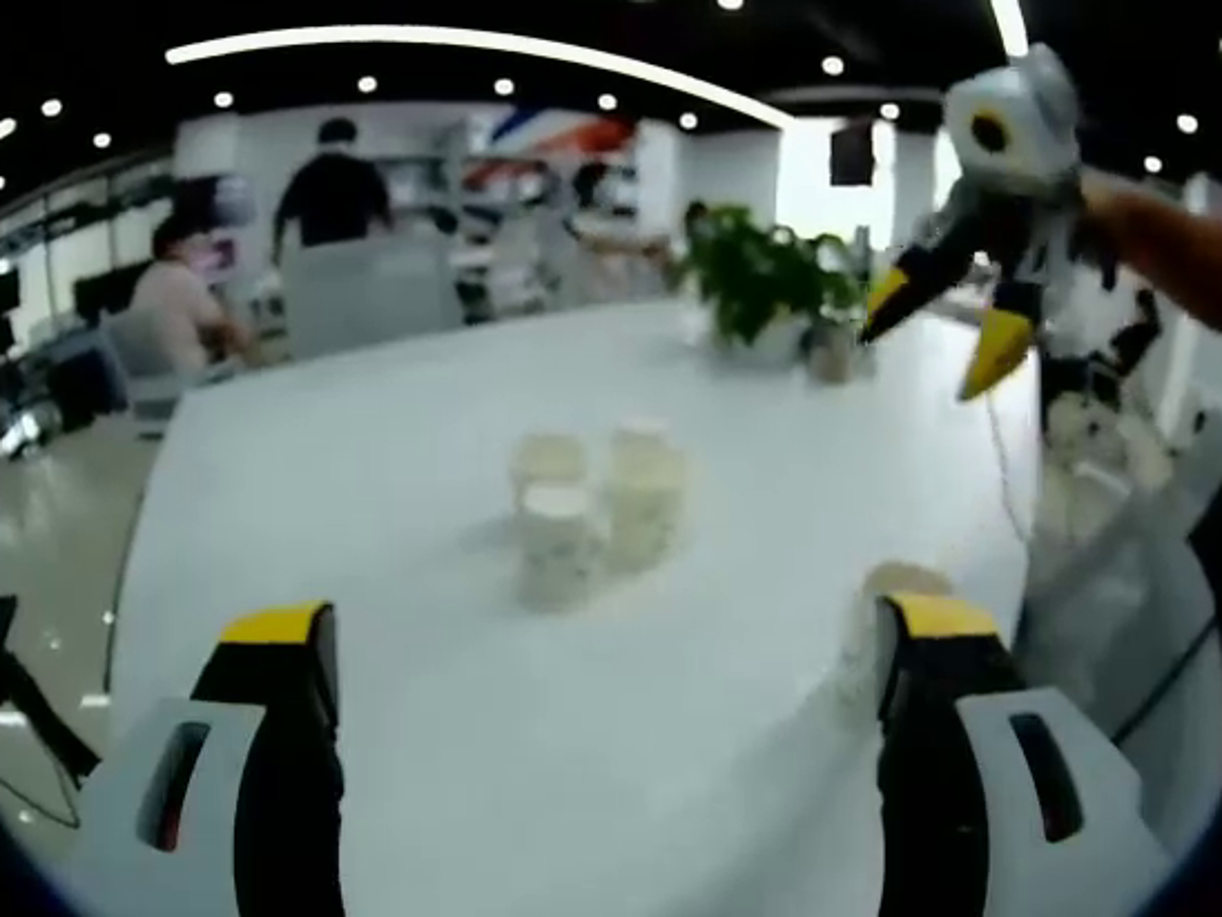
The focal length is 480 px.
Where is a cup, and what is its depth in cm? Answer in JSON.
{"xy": [554, 518], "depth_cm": 32.2}
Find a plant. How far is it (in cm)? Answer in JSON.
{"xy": [757, 273], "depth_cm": 76.6}
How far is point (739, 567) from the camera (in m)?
0.382
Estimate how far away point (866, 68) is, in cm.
324.7
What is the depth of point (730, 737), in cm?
23.1
